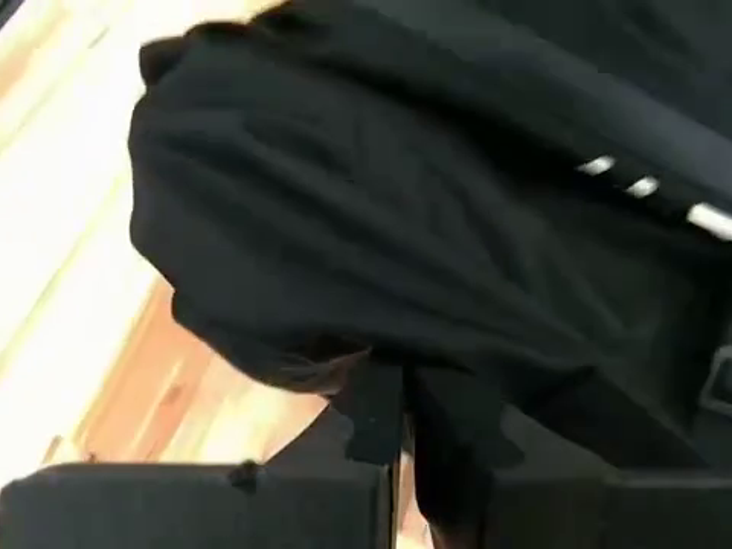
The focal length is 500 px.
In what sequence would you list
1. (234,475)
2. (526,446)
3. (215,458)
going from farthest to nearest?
(215,458) > (526,446) > (234,475)

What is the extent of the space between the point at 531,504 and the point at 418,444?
44 mm

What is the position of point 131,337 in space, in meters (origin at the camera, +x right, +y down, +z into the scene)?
(-0.132, 0.036, 0.275)

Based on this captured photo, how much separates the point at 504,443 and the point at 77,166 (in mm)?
327

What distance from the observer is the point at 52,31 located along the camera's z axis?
1.108 ft

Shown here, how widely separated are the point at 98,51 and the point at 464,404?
370mm

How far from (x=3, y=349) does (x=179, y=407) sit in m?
0.106

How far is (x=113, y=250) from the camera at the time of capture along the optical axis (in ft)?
0.952

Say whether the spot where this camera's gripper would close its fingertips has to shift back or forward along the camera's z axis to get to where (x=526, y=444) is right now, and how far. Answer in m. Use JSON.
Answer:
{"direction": "back", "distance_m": 0.046}

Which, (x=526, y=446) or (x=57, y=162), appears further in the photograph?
(x=57, y=162)

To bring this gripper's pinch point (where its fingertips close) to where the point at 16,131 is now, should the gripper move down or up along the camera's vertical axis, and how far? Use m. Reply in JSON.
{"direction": "up", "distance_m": 0.111}

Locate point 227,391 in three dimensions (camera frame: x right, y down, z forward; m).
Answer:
(-0.076, 0.064, 0.268)

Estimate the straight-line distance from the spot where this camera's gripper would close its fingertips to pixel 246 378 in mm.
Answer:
182

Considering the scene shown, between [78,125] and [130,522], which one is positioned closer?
[130,522]

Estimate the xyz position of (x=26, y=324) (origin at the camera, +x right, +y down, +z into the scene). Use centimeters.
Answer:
(-19.3, 2.8, 27.4)

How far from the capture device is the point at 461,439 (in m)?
0.067

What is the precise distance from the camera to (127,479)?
3.3 cm

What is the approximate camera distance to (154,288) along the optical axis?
0.285 metres

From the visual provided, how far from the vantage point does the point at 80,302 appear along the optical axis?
11.01 inches

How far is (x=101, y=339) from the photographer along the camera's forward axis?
27.4 centimetres

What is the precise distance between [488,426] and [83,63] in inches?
14.75

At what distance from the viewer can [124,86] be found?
1.072ft

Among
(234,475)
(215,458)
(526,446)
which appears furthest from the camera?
(215,458)

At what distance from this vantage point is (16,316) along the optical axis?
0.903ft

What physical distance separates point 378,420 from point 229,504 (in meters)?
0.037

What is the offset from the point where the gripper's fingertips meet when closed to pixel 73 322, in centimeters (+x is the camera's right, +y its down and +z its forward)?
(-17.4, 0.8, 16.6)

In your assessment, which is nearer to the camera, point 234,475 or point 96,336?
point 234,475
